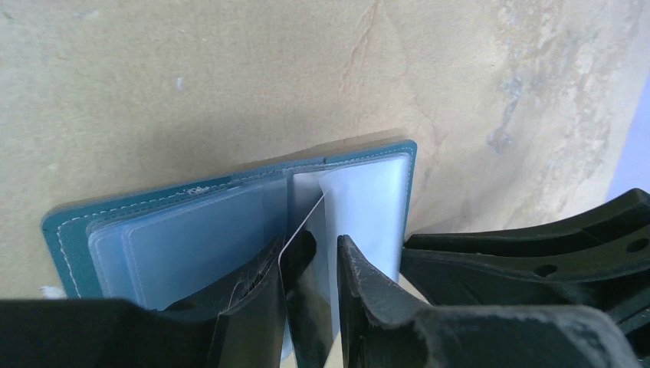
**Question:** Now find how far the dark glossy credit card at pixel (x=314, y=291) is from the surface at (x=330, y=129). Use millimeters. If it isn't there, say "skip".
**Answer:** 75

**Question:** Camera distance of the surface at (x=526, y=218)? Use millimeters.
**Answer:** 330

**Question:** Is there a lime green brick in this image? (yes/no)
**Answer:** No.

